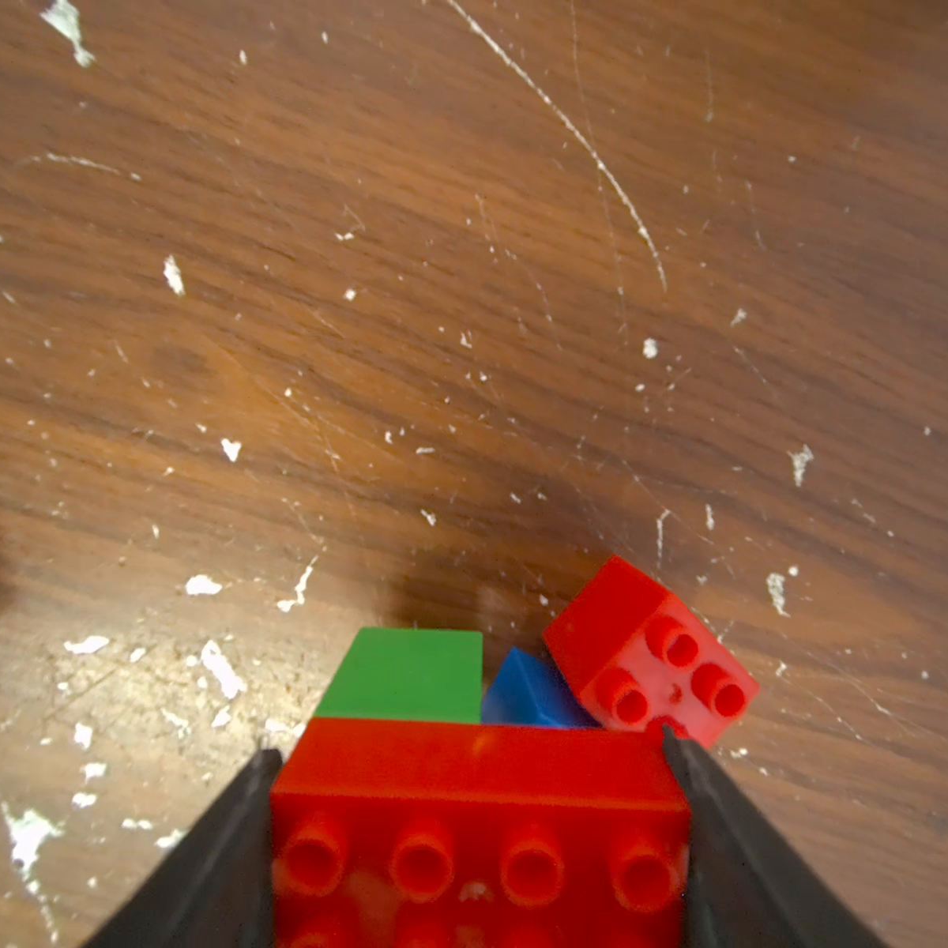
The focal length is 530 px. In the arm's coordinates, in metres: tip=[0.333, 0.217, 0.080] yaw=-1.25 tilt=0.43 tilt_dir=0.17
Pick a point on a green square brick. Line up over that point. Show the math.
Green square brick: at (411, 673)
Going straight down, the gripper lands at: (462, 781)
Error right in the picture ≈ -0.010 m
Error up in the picture ≈ 0.011 m
Picture right, in the arm's axes = (cos(yaw), sin(yaw)) = (cos(-1.25), sin(-1.25)) = (0.315, -0.949)
Picture up, in the arm's axes = (-sin(yaw), cos(yaw)) = (0.949, 0.315)
Move = error right * picture right + error up * picture up = -0.010 * (0.315, -0.949) + 0.011 * (0.949, 0.315) = (0.007, 0.013) m
New position = tip + move = (0.333, 0.217) + (0.007, 0.013) = (0.340, 0.230) m
Length of the move = sqrt(0.007^2 + 0.013^2) = 0.015 m
Already lined up (within 0.02 m)? 0.015 < 0.02, so yes
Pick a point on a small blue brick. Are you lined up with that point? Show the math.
Small blue brick: at (532, 699)
Going straight down, the gripper lands at: (462, 781)
Error right in the picture ≈ 0.018 m
Error up in the picture ≈ 0.000 m
Picture right, in the arm's axes = (cos(yaw), sin(yaw)) = (cos(-1.25), sin(-1.25)) = (0.315, -0.949)
Picture up, in the arm's axes = (-sin(yaw), cos(yaw)) = (0.949, 0.315)
Move = error right * picture right + error up * picture up = 0.018 * (0.315, -0.949) + 0.000 * (0.949, 0.315) = (0.006, -0.017) m
New position = tip + move = (0.333, 0.217) + (0.006, -0.017) = (0.339, 0.200) m
Length of the move = sqrt(0.006^2 + (-0.017)^2) = 0.018 m
Lined up (within 0.02 m)? 0.018 < 0.02, so yes
